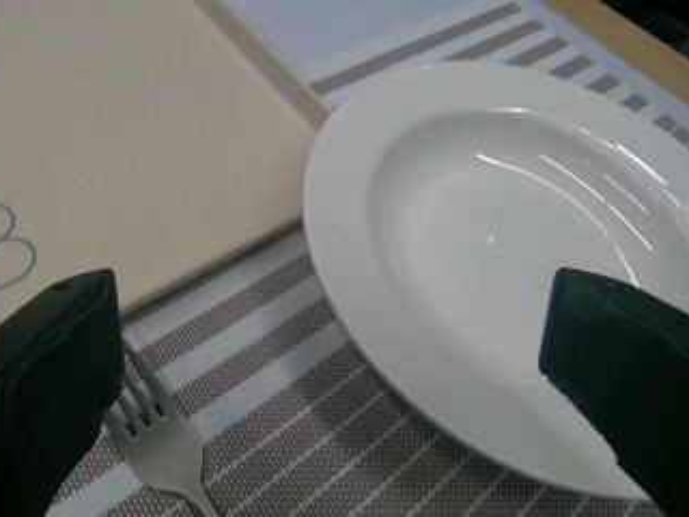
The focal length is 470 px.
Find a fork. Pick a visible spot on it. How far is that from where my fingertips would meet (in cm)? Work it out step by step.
Where the fingertips would meet: pixel (324, 285), depth ≈ 11.2 cm
Fork: pixel (153, 436), depth ≈ 16.9 cm
Ahead = object depth − fingertip depth = 16.9 − 11.2 = 5.7 cm
Right of the fingertips ≈ -5.7 cm
Down from the fingertips ≈ 5.8 cm
Straight-line distance = √(ahead² + right² + down²) = √(5.7² + (-5.7)² + 5.8²) = 9.9 cm
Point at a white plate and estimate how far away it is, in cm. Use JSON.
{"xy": [491, 177], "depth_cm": 24.7}
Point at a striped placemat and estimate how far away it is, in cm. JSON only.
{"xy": [321, 446], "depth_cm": 17.5}
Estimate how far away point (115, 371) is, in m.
0.087
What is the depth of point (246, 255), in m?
0.215
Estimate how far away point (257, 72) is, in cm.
27.7
